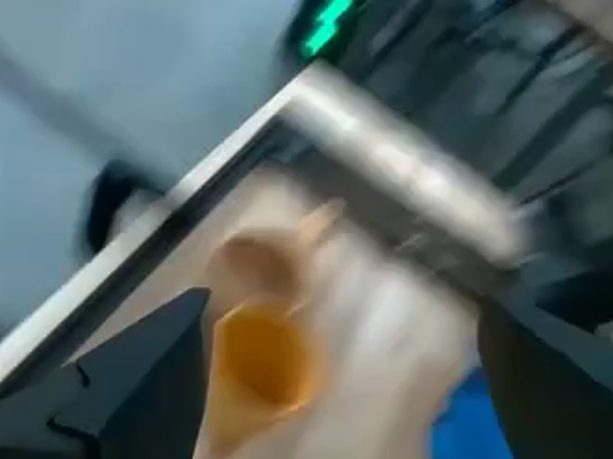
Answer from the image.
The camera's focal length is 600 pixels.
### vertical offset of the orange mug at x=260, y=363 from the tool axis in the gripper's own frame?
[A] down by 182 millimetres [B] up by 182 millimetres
[A]

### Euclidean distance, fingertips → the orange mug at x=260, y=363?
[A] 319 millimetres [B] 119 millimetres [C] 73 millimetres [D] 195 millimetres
[A]

